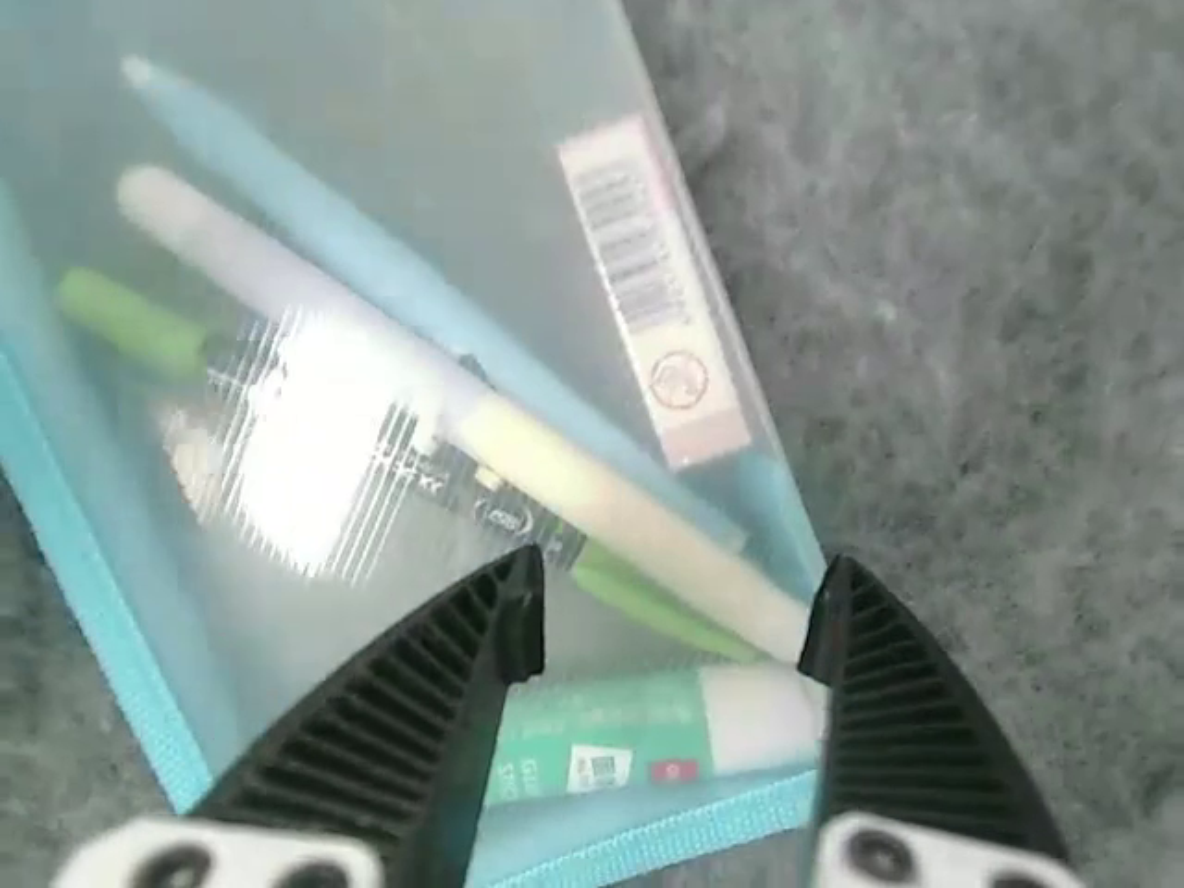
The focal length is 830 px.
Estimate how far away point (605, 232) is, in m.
0.162
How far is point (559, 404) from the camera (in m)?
0.165
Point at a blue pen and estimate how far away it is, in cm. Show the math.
Location: (319, 221)
Endpoints: (124, 66), (737, 550)
Size in pixels = sqrt((737 - 124)**2 + (550 - 66)**2) = 781 px
Actual size ~ 14.9 cm
Distance = focal length * actual size / size in pixels = 830 * 14.9 / 781 = 15.8 cm
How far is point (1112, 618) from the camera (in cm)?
17.2
